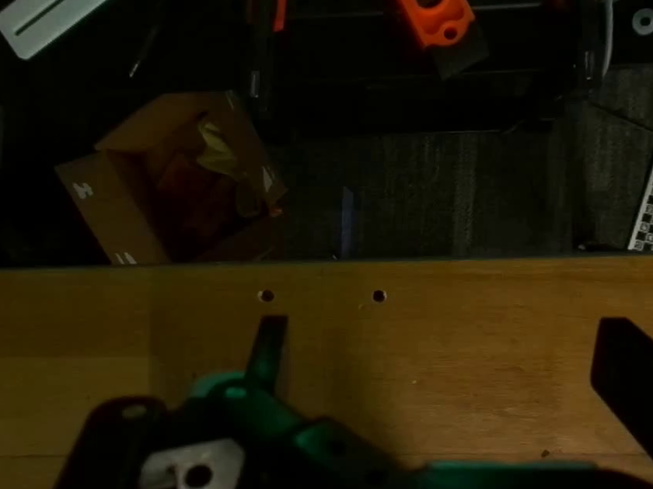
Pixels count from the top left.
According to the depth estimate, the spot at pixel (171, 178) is 1270 mm from the camera.
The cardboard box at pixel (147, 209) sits 1195 mm from the camera.
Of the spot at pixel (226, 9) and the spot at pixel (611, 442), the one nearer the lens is the spot at pixel (611, 442).
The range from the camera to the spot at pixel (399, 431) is 411 mm.
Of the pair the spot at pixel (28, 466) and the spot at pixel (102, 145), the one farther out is the spot at pixel (102, 145).
